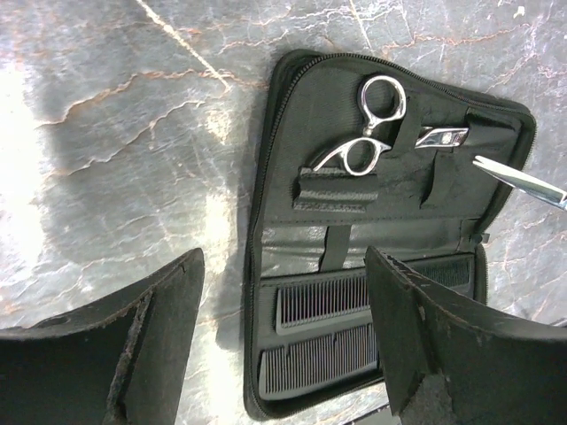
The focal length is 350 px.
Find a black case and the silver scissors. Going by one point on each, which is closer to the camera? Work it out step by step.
Black case: pixel (426, 207), depth ≈ 24.7 cm
Silver scissors: pixel (373, 121), depth ≈ 18.9 cm
Compare the depths: 18.9 < 24.7
Answer: silver scissors
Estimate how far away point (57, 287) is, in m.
0.159
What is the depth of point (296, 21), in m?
0.165
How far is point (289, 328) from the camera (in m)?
0.209
